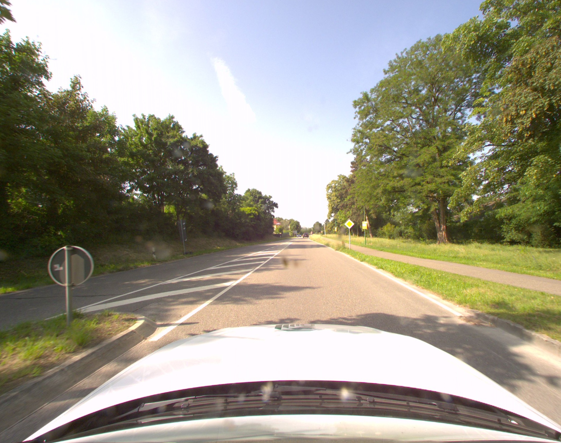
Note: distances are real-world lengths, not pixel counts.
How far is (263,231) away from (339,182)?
96.6ft

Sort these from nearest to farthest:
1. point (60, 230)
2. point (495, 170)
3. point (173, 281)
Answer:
point (173, 281)
point (495, 170)
point (60, 230)

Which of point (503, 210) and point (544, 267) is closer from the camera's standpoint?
point (544, 267)

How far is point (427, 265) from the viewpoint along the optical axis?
10607mm

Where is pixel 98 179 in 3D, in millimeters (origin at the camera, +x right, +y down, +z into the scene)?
(-10312, -2355, 14511)

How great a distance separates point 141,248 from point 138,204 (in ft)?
15.9

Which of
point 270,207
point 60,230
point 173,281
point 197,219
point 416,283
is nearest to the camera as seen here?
point 416,283

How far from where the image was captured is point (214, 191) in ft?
89.0

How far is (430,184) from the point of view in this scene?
778 inches

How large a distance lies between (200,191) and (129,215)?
27.1ft

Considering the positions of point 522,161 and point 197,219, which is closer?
point 522,161

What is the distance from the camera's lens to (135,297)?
6256 mm

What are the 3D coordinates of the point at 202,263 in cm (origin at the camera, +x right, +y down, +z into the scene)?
(-441, 238, 1395)

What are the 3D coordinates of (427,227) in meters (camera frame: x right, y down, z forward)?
(18.07, 0.77, 29.29)

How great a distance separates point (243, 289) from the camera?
6861 mm

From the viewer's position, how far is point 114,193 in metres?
15.7

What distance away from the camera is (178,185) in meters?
24.0

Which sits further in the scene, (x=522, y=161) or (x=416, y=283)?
(x=522, y=161)

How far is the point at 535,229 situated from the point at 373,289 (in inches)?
760

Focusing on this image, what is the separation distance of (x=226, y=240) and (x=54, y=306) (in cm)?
3168

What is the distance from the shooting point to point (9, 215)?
1229 cm

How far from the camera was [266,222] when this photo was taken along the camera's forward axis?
58987 millimetres

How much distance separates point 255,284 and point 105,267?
1119 cm
